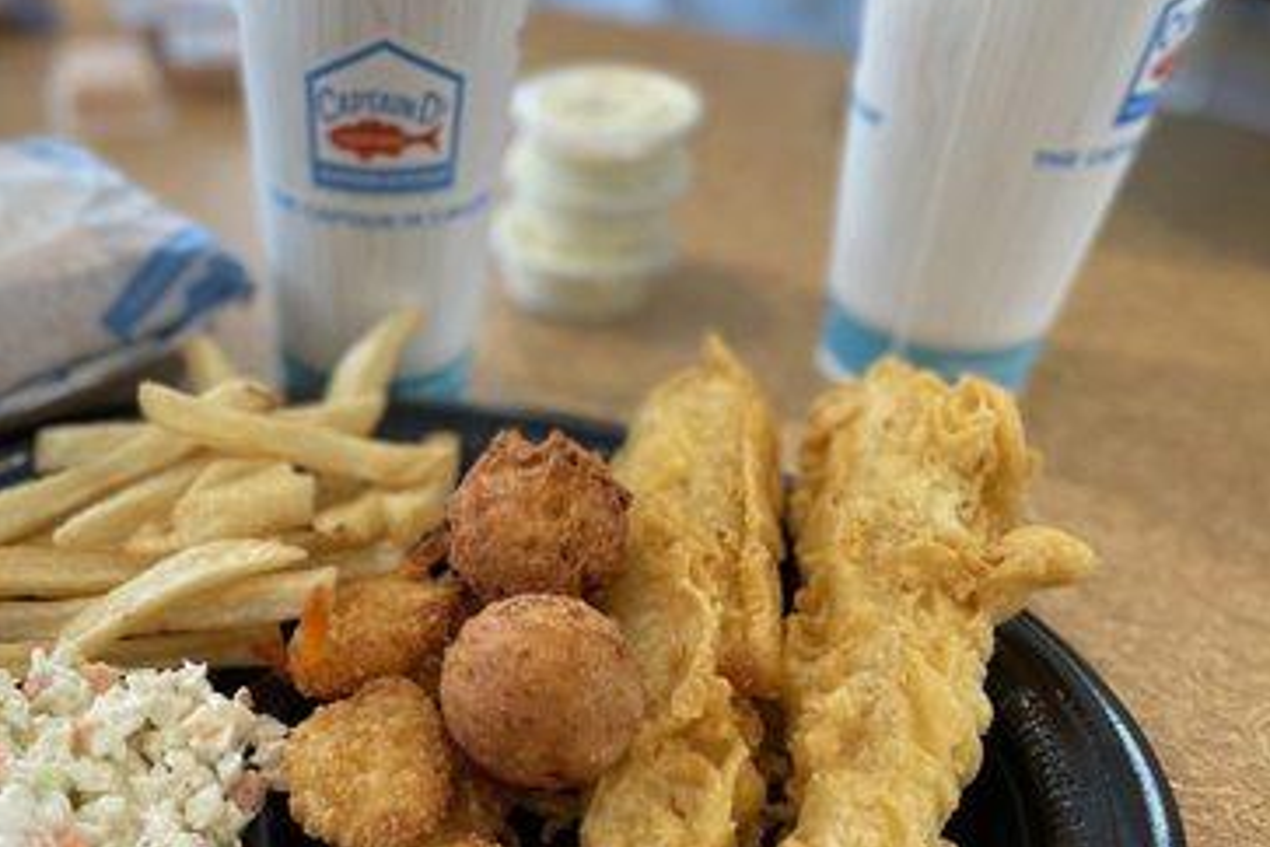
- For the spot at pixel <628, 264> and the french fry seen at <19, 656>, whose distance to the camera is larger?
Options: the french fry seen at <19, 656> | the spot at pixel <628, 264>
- the spot at pixel <628, 264>
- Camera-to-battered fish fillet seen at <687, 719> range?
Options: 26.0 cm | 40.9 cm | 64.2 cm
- 40.9 cm
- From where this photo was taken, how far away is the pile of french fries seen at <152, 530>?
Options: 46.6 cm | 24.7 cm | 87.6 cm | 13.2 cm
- 46.6 cm
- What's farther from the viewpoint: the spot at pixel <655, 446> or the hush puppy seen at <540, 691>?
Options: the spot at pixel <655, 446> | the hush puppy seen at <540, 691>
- the spot at pixel <655, 446>
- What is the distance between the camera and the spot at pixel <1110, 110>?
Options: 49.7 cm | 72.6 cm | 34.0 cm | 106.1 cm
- 49.7 cm
